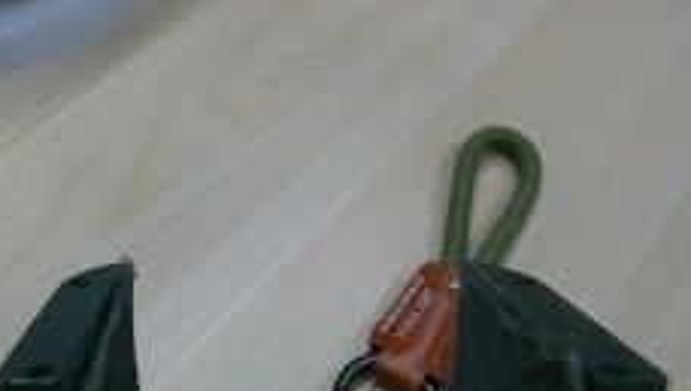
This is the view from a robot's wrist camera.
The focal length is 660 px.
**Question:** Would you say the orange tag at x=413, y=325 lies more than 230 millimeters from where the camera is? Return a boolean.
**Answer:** False

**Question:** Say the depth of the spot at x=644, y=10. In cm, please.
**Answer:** About 30.2 centimeters

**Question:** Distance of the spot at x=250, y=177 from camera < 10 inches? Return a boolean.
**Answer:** True

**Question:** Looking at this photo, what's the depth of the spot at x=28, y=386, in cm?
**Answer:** About 6.4 centimeters

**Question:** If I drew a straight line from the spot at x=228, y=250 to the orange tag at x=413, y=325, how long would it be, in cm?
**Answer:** About 6.0 centimeters

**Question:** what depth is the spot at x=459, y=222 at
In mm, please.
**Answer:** About 209 millimeters

